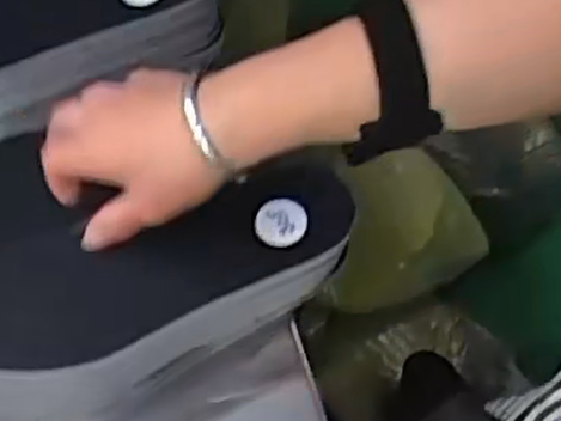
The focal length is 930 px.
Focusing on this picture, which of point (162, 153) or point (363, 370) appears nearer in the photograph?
point (162, 153)

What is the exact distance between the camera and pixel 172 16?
0.543 metres

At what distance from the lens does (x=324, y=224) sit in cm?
49.7

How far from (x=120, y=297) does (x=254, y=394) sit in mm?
132

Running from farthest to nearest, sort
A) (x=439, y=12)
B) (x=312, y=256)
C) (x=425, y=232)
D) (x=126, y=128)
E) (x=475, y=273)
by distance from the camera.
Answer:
(x=475, y=273) → (x=425, y=232) → (x=312, y=256) → (x=126, y=128) → (x=439, y=12)

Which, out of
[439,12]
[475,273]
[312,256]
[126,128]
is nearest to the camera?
[439,12]

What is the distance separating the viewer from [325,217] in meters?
0.498

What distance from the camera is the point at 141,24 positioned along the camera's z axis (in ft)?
1.772

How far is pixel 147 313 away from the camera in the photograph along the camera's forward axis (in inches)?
18.21

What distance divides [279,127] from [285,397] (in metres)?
0.219

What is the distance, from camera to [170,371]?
493mm

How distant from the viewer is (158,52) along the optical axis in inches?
22.00

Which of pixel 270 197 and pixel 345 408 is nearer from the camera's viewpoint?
pixel 270 197

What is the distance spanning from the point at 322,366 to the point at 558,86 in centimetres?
72.7

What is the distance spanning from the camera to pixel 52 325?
46.4 centimetres

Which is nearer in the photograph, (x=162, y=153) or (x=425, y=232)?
(x=162, y=153)

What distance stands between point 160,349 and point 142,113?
0.398 ft

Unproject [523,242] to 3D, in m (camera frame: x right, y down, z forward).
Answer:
(0.343, 0.046, 1.368)

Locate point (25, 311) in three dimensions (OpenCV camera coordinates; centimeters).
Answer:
(-13.2, 5.2, 47.0)

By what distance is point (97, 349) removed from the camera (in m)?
0.453

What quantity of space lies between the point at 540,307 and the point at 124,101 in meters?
1.056

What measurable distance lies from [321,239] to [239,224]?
44 mm

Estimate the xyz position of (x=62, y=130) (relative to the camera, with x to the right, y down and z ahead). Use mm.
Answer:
(-112, -41, 469)
